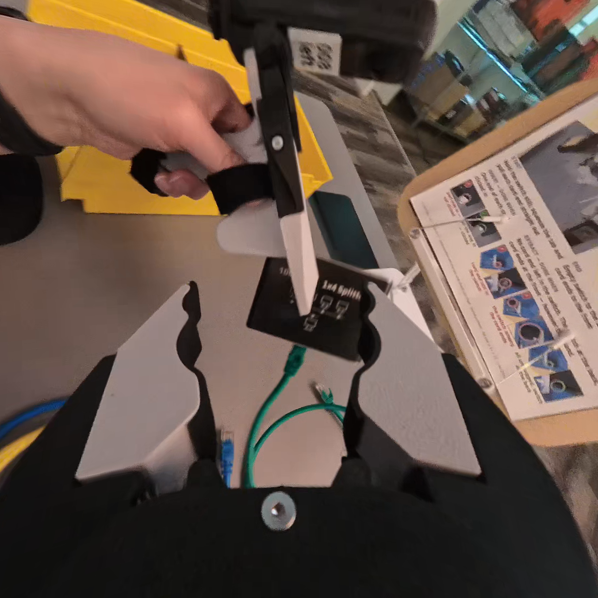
The estimated depth of the switch at (x=311, y=316) from the camera is 198 millimetres.
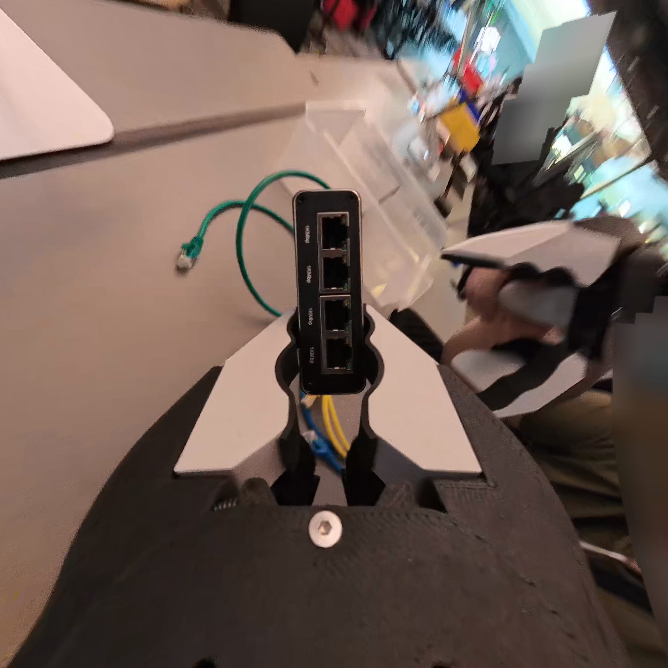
The estimated depth of the grey tabletop at (x=108, y=289) from the camera is 225 millimetres.
